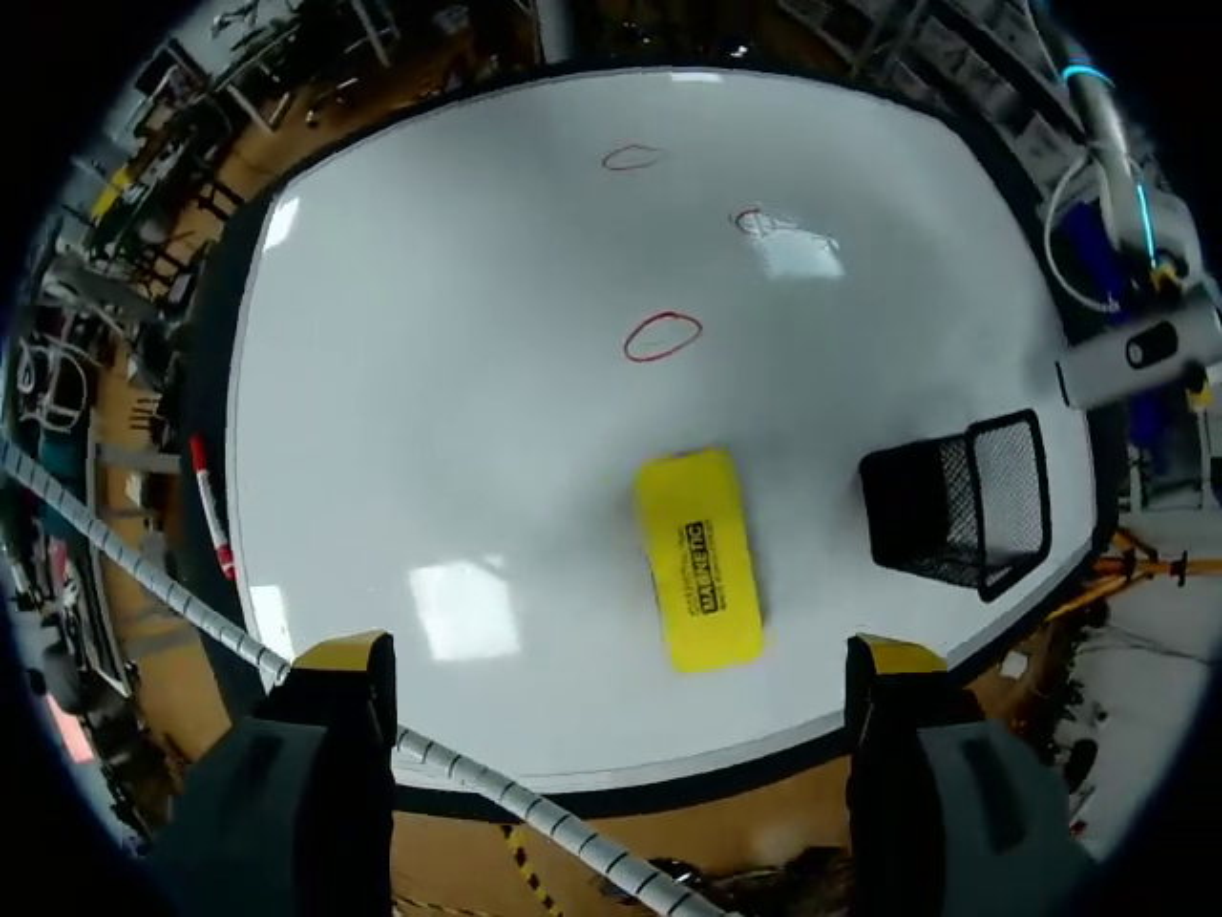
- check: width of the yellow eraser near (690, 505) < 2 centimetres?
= no
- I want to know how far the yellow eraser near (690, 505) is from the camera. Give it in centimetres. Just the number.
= 19.2
